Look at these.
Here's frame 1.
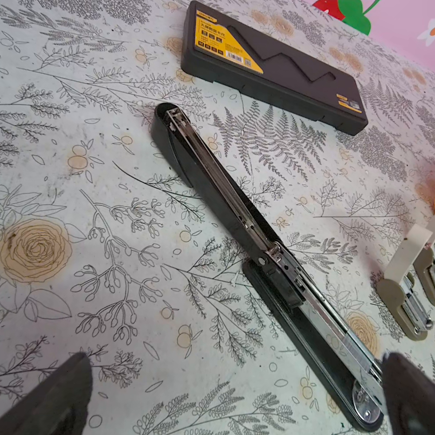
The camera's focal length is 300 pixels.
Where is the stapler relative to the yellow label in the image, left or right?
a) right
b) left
a) right
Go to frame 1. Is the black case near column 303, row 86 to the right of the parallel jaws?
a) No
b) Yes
b) Yes
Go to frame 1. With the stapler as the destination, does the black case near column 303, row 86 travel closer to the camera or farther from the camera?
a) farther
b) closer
b) closer
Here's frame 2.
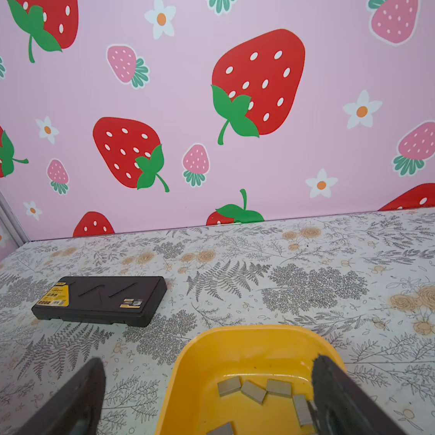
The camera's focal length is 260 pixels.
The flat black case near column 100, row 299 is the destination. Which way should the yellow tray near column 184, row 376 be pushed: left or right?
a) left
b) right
a) left
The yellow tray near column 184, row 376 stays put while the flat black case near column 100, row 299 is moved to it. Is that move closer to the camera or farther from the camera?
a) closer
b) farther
a) closer
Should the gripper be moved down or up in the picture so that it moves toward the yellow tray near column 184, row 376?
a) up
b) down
b) down
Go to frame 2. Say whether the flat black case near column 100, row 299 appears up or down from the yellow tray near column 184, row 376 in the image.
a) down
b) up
b) up
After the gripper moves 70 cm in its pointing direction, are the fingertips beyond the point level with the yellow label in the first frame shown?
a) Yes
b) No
a) Yes
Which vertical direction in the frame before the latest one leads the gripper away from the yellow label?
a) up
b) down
b) down
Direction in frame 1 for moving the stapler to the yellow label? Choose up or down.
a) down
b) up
b) up
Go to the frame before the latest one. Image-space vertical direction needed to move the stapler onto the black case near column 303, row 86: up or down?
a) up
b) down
a) up
